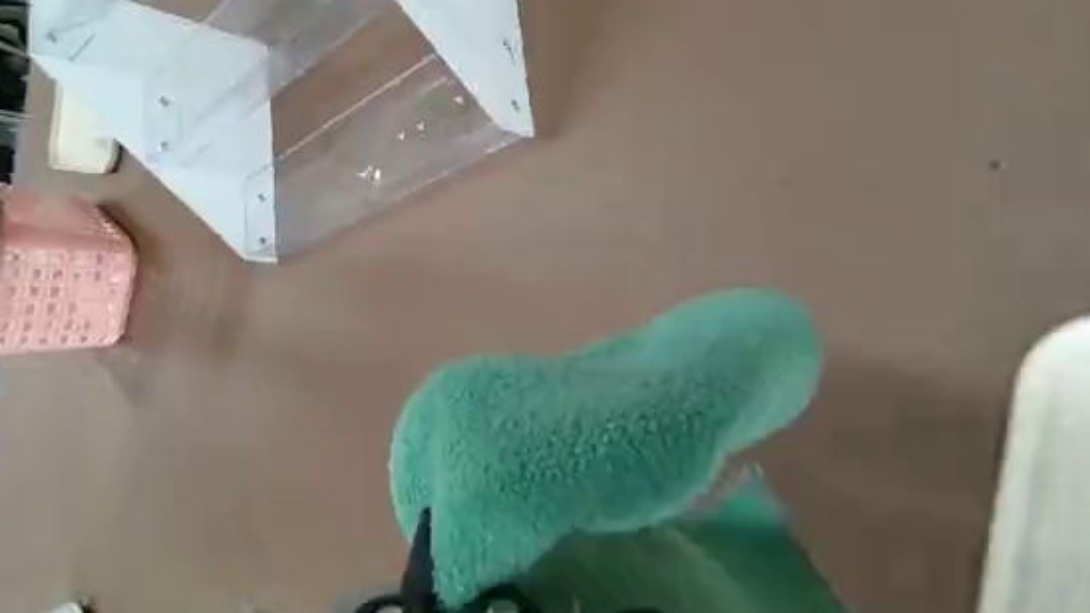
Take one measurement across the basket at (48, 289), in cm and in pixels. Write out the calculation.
True span ≈ 20.2 cm
Opposite edges: (23, 351), (45, 197)
Apparent span = √((45 − 23)² + (351 − 197)²) = 156 px
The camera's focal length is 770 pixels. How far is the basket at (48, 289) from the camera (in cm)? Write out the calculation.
Depth = focal length × true span / apparent span = 770 × 20.2 / 156 = 99.7 cm
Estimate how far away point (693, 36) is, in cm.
44.4
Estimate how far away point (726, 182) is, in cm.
42.2
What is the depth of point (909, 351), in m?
0.35
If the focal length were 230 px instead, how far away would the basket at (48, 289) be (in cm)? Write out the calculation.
Depth = focal length × true span / apparent span = 230 × 20.2 / 156 = 29.8 cm
